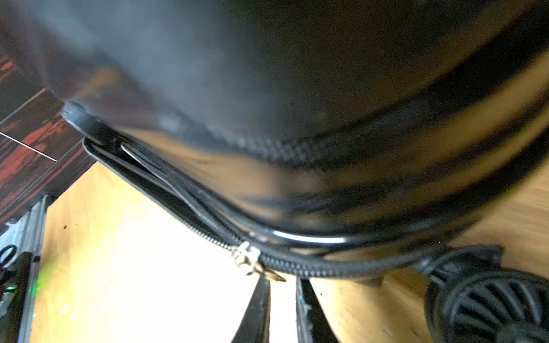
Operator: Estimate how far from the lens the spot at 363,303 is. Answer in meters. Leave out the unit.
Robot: 0.127
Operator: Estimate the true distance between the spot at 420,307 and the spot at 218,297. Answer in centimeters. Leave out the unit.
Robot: 15.0
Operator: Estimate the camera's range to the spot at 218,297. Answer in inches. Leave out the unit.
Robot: 6.7
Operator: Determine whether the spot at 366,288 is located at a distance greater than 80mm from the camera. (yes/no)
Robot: yes
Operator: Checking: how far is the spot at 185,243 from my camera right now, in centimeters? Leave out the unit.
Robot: 22.2
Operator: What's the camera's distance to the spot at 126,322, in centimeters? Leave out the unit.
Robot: 19.9
